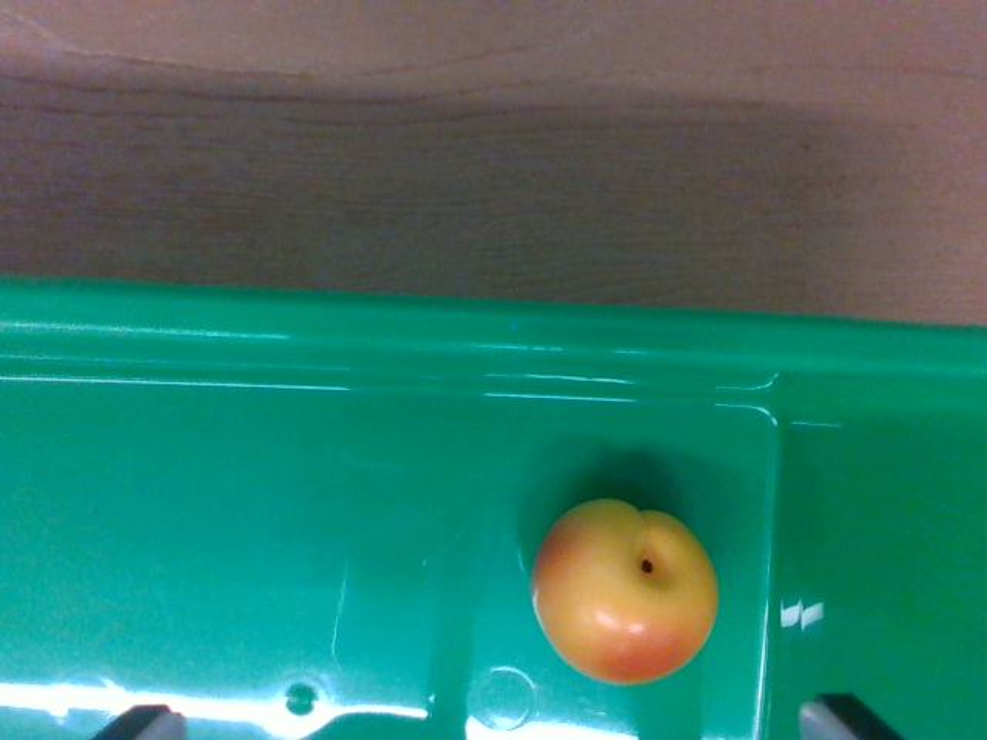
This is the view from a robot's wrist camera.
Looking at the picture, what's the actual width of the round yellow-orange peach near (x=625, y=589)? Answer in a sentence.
The round yellow-orange peach near (x=625, y=589) is approximately 6.1 centimeters in width.

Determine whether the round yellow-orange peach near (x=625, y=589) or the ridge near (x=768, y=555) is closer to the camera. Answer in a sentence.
Of the round yellow-orange peach near (x=625, y=589) and the ridge near (x=768, y=555), the shallower in depth is the round yellow-orange peach.

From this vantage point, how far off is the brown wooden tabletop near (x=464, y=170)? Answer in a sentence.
The distance between the lens and the brown wooden tabletop near (x=464, y=170) is 33.6 centimeters.

